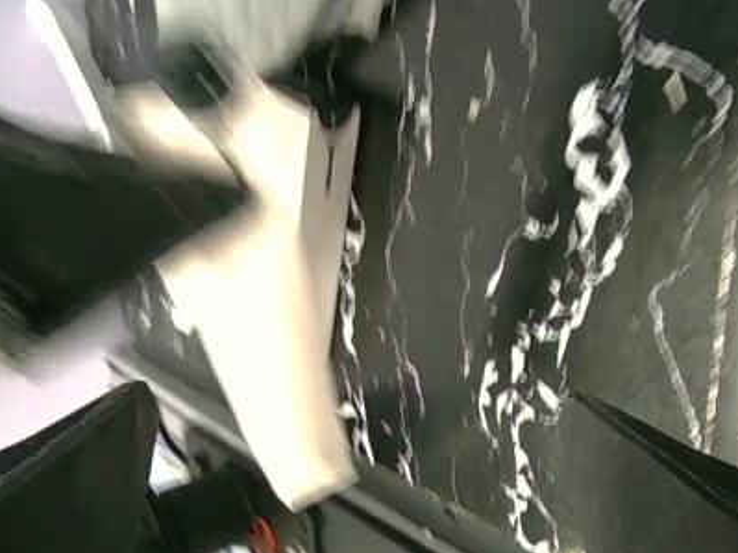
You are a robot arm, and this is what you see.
1. I want the one farther from the camera, the surface at (459, 49) or the surface at (579, 113).
Looks like the surface at (459, 49).
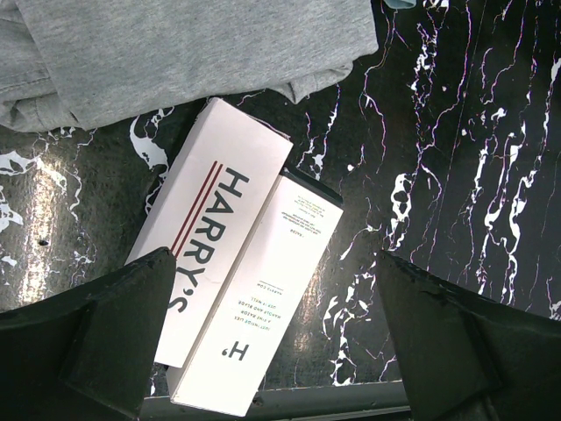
2. I want the one farther from the camera, the surface at (533, 123) or the surface at (375, 14).
Looks like the surface at (533, 123).
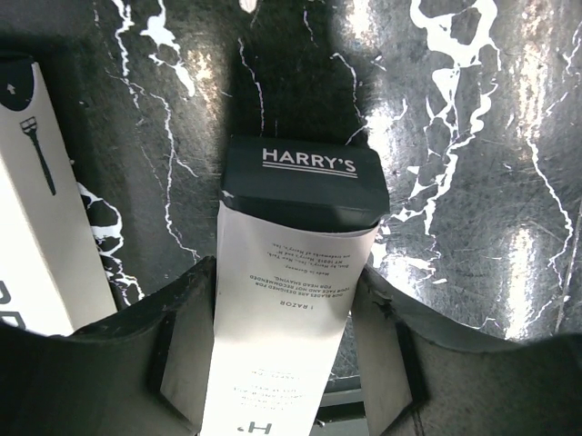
3. I want the one farther from the camera, the surface at (152, 355) or the surface at (93, 132).
Looks like the surface at (93, 132).
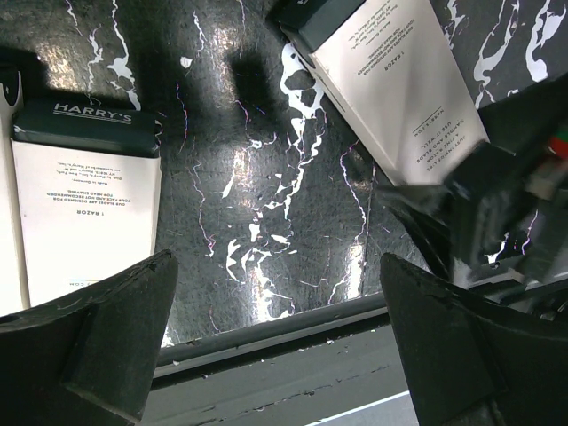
4. I want the one farther from the camera, the surface at (406, 390) or the surface at (487, 311).
Looks like the surface at (406, 390).
